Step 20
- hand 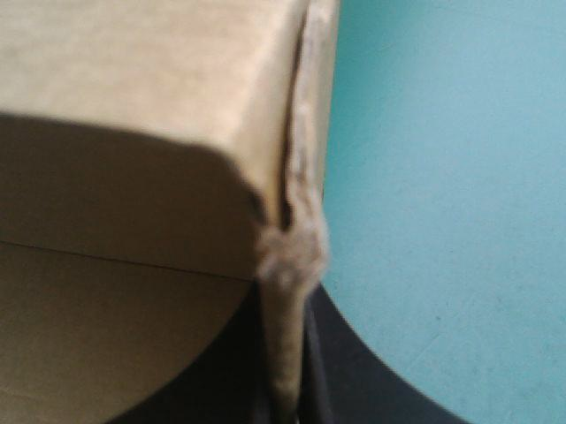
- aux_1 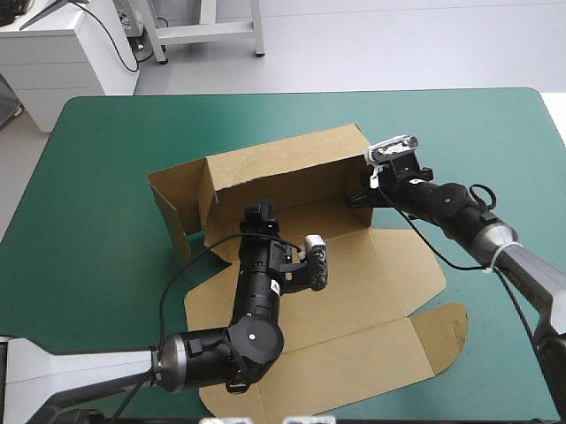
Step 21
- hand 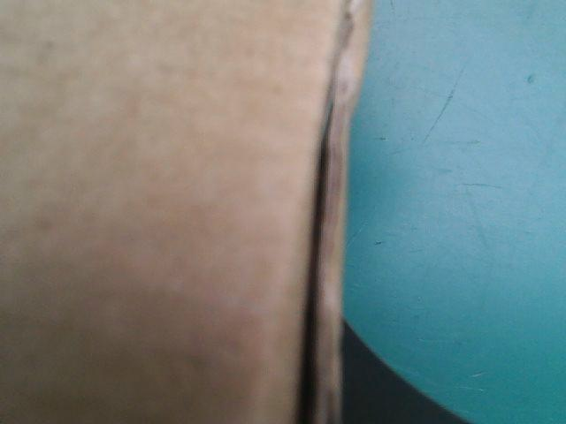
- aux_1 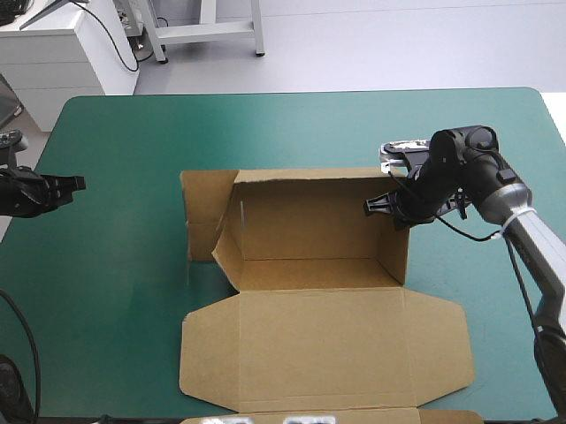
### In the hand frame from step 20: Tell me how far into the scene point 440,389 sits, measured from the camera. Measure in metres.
0.205

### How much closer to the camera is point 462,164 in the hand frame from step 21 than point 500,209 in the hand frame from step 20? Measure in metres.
0.035

